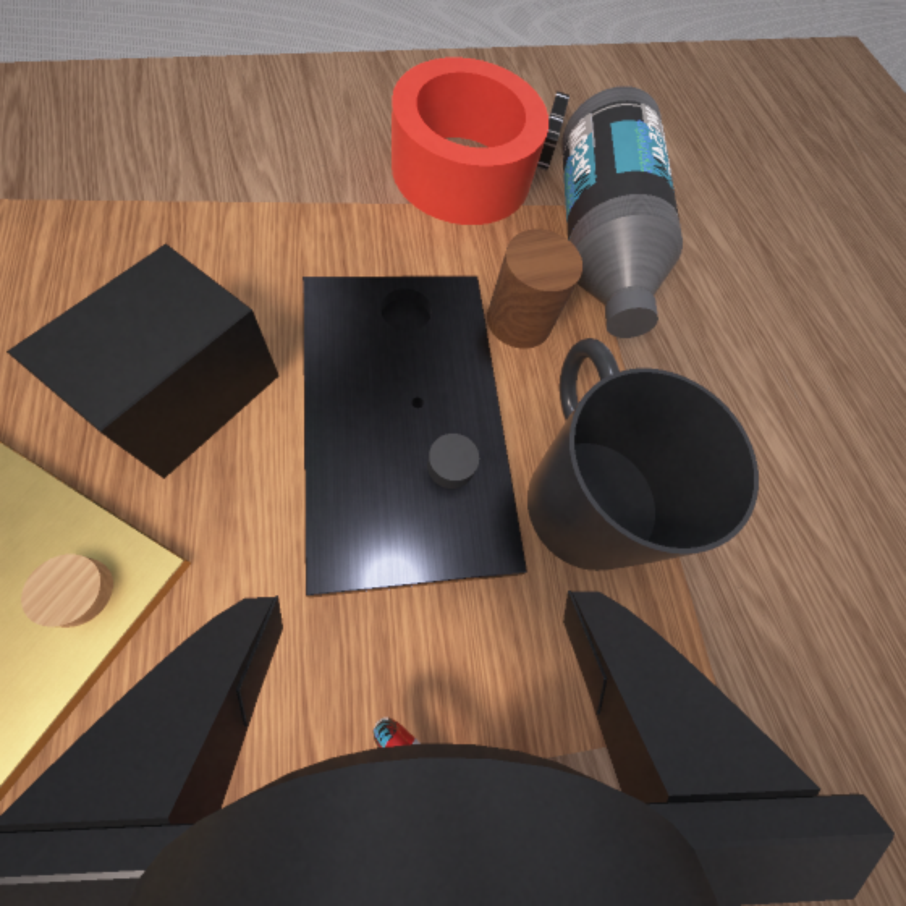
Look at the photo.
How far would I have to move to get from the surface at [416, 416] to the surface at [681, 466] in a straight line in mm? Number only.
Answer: 148
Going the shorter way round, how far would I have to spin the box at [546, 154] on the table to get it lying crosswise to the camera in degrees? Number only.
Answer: 75
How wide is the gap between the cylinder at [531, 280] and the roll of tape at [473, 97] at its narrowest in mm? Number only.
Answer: 64
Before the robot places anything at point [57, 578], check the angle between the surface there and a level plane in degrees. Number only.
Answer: 0
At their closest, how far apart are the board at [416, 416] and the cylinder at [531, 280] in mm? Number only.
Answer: 5
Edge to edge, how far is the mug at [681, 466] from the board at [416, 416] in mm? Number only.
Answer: 9
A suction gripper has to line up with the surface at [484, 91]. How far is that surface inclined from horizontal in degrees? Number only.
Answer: 90
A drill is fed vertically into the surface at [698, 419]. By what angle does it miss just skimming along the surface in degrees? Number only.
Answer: 2
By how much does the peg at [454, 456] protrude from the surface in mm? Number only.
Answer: 14
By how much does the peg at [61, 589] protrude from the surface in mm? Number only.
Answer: 11
